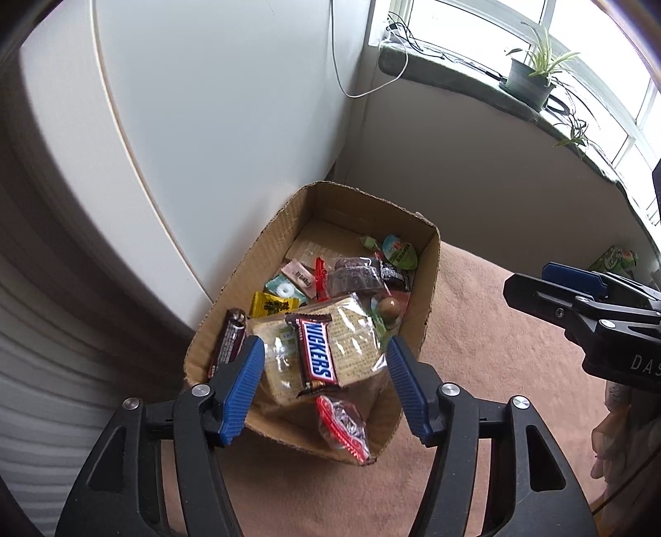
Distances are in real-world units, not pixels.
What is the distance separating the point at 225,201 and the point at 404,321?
0.217 meters

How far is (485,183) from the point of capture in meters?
0.608

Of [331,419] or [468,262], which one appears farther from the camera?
[468,262]

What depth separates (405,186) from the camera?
2.415 ft

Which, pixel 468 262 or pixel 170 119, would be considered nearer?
pixel 170 119

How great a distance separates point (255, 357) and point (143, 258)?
9.4 cm

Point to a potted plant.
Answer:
(533, 79)

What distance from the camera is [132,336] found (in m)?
0.273

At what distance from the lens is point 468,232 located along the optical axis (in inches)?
30.88

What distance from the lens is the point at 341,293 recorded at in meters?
0.256

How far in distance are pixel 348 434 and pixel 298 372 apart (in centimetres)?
6.7

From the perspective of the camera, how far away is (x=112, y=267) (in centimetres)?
11.4

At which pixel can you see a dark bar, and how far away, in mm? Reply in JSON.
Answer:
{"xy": [231, 339], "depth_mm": 205}

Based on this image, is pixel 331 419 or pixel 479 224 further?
pixel 479 224

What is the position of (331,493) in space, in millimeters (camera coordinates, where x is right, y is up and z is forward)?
(5, -203, 172)

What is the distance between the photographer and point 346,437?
14.6 centimetres

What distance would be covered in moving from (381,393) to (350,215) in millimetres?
209

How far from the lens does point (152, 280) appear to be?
13.8 centimetres

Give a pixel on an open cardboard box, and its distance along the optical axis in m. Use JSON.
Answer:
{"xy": [430, 285], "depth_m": 0.237}

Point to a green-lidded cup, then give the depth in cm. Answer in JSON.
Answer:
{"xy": [399, 252], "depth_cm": 29.4}

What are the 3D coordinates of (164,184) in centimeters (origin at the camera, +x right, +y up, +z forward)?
(-10.1, 5.7, 12.9)

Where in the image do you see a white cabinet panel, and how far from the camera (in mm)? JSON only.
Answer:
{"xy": [207, 145], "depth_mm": 154}

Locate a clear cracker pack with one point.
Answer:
(355,331)
